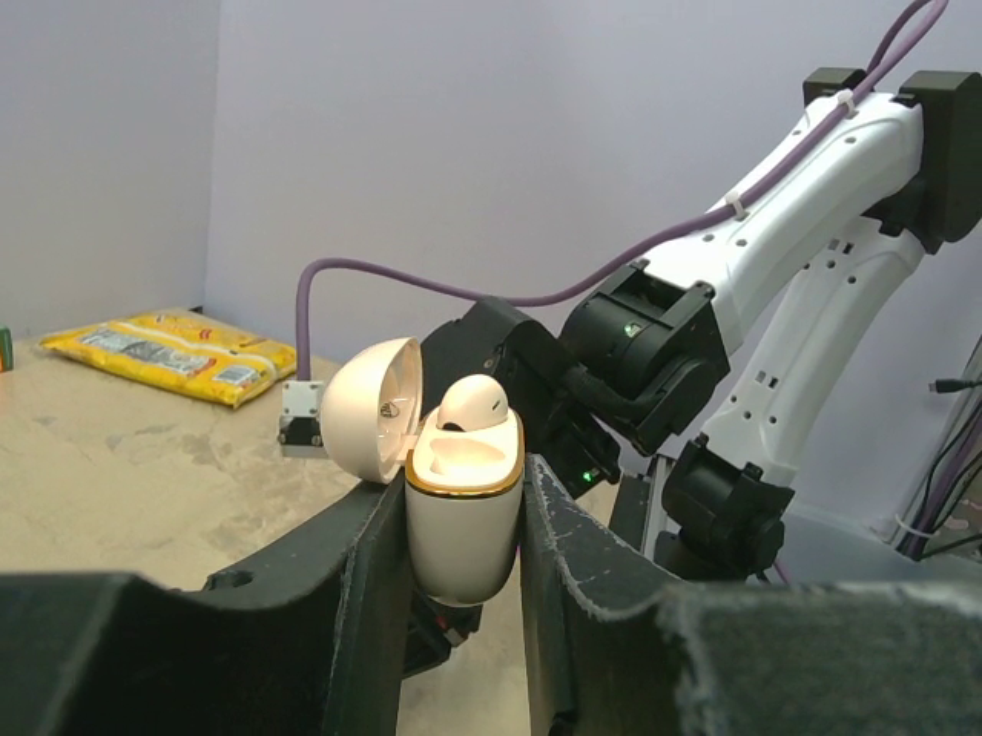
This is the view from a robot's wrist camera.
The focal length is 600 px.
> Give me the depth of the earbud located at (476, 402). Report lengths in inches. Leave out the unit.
5.1
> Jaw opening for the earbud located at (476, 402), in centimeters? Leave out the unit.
1.4
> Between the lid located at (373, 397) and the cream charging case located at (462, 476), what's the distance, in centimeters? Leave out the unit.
2.2
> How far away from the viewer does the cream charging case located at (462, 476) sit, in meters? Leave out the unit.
0.109
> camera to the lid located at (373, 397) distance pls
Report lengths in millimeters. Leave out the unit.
105
